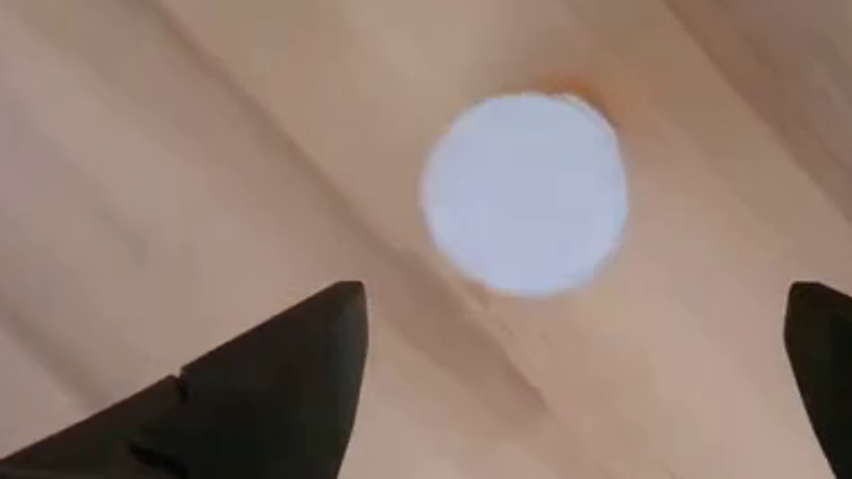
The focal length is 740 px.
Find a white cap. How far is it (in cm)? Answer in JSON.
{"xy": [522, 196], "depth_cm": 15.5}
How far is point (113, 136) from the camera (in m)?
0.243
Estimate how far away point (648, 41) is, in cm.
20.9
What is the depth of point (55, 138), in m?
0.246
